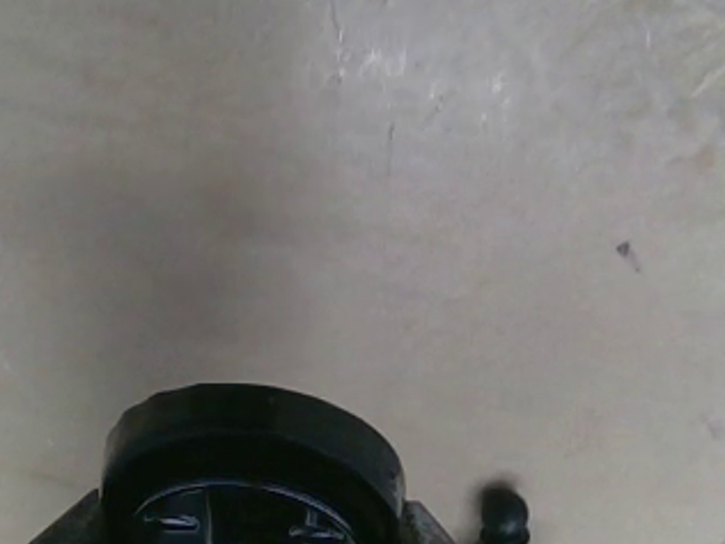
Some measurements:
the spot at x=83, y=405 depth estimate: 7.2 in
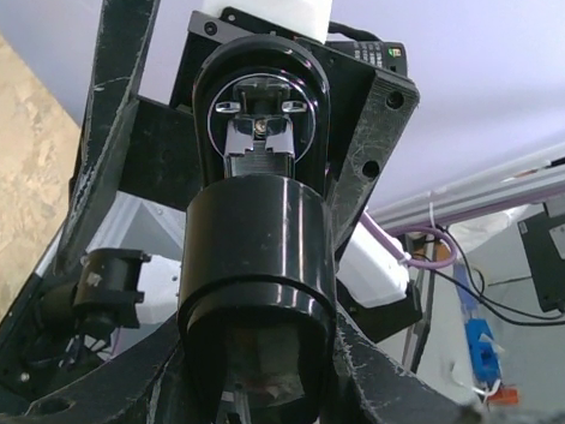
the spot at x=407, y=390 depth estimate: 3.0 in
